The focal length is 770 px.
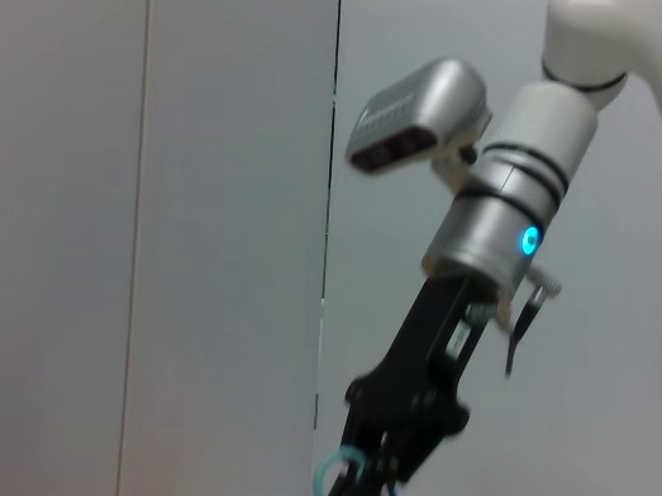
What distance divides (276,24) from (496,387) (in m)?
0.464

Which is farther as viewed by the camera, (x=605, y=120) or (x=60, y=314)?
(x=605, y=120)

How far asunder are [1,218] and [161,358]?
0.206 meters

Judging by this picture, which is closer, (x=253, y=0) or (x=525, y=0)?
(x=253, y=0)

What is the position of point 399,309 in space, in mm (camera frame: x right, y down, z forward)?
(81, 73, 918)

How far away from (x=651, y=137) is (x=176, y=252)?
1.733ft

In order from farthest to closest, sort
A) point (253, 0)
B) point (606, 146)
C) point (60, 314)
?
1. point (606, 146)
2. point (253, 0)
3. point (60, 314)

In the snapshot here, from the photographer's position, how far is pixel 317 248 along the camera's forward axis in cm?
92.3

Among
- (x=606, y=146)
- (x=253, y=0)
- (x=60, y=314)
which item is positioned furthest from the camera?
(x=606, y=146)

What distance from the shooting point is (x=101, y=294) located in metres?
0.543

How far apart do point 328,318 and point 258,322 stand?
173 mm

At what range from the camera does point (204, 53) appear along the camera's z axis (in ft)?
2.178

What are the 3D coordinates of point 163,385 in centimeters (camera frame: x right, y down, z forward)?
(-13.7, 11.3, 62.3)

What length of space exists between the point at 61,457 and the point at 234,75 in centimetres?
37.6

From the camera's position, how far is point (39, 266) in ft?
1.587

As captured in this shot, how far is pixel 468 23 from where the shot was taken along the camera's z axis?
90.8 cm

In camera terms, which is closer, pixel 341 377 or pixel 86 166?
pixel 86 166

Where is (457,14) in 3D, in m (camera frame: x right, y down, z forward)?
(0.145, -0.269, 0.912)

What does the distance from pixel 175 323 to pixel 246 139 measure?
0.665 ft

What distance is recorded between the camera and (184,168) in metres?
0.640

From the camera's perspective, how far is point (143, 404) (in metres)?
0.597

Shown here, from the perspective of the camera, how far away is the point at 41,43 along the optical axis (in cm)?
47.9

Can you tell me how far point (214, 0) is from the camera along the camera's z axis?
677 mm
